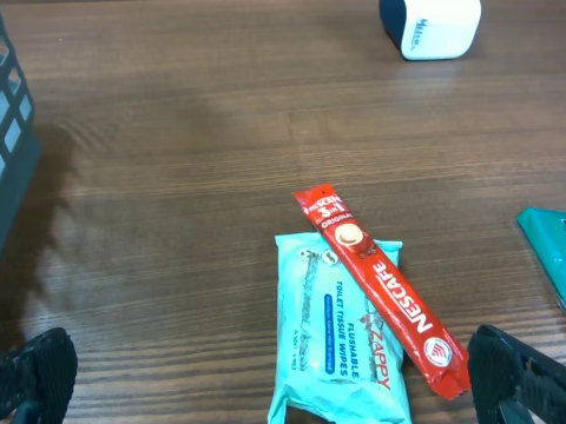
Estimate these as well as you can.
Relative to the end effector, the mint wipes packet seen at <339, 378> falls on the right.
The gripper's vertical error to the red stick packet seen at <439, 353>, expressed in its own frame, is 81 mm down.
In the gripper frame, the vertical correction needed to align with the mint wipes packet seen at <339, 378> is 85 mm down.
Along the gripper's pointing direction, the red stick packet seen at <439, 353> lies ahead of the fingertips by 75 mm.
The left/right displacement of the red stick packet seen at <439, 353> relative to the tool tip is 87 mm to the right.
